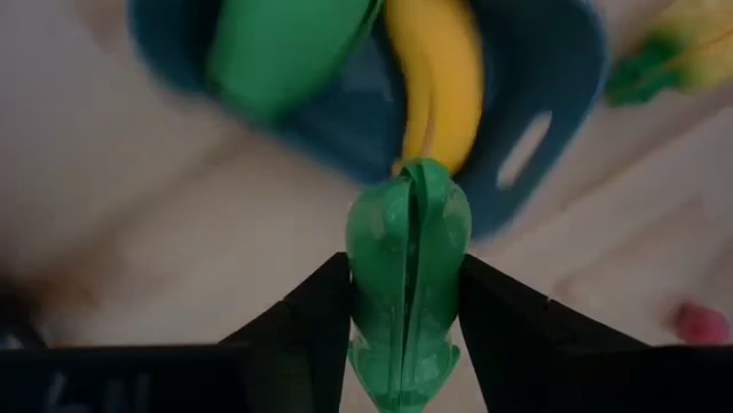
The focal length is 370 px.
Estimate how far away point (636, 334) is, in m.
0.280
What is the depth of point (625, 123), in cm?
22.0
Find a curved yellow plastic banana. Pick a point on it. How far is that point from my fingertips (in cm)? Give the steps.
Where the fingertips would meet: pixel (403, 275), depth ≈ 11.0 cm
Curved yellow plastic banana: pixel (431, 24), depth ≈ 15.3 cm
Ahead = object depth - fingertip depth = 15.3 - 11.0 = 4.3 cm
Right of the fingertips ≈ 1.6 cm
Down from the fingertips ≈ -9.6 cm
Distance = sqrt(ahead^2 + right^2 + down^2) = sqrt(4.3^2 + 1.6^2 + (-9.6)^2) = 10.6 cm
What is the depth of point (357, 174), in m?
0.194
